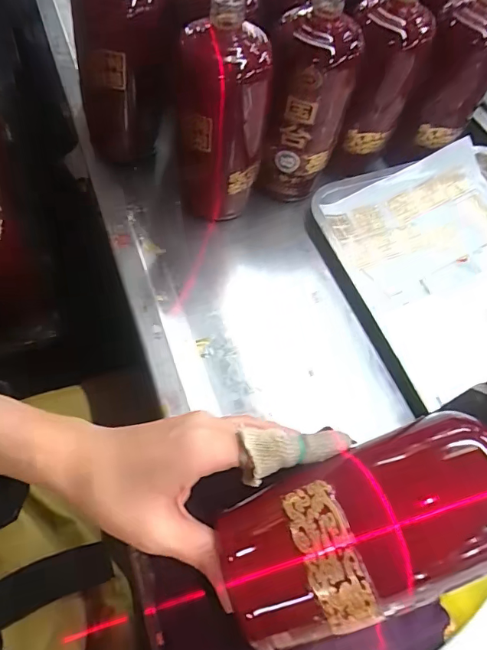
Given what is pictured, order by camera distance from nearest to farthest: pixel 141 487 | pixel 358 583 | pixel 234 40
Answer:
pixel 358 583, pixel 141 487, pixel 234 40

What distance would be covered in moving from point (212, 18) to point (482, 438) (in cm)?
35.4

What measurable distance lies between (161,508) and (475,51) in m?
0.504

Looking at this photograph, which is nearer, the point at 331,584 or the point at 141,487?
the point at 331,584

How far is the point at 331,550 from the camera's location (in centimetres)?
21.3

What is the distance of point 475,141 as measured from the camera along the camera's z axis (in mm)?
519

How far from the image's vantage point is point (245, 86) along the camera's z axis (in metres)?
0.350

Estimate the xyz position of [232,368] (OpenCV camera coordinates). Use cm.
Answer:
(-1.0, 3.8, 38.0)

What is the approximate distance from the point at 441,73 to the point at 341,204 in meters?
0.164

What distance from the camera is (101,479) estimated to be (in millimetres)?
247

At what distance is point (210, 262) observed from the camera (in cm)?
43.8

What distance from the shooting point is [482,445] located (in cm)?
24.0

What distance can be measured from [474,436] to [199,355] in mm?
221

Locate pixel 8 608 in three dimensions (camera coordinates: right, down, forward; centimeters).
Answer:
(-16.9, 20.4, 31.4)

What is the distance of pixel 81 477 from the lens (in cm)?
24.9

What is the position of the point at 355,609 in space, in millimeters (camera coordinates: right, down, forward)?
(54, 138, 211)

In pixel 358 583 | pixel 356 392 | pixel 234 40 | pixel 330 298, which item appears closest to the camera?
pixel 358 583

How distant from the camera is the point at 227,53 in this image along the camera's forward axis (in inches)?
13.11

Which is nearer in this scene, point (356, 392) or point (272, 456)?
point (272, 456)

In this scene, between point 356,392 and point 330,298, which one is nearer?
point 356,392

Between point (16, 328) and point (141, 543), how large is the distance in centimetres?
40.6

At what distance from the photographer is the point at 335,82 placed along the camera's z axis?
1.250 feet

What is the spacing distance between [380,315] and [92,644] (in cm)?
43.1
